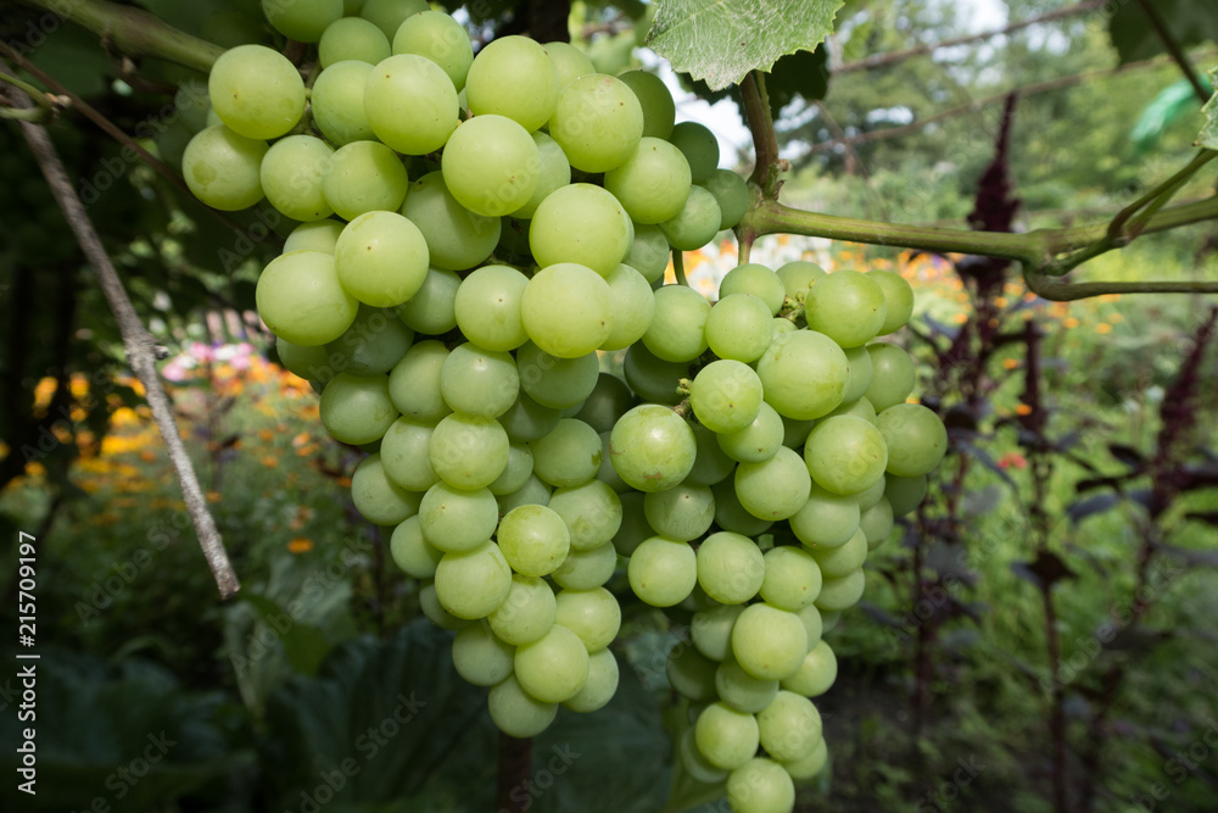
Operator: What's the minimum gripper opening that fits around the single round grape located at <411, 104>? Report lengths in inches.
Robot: 0.8
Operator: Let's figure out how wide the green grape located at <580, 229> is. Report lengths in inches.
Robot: 0.8
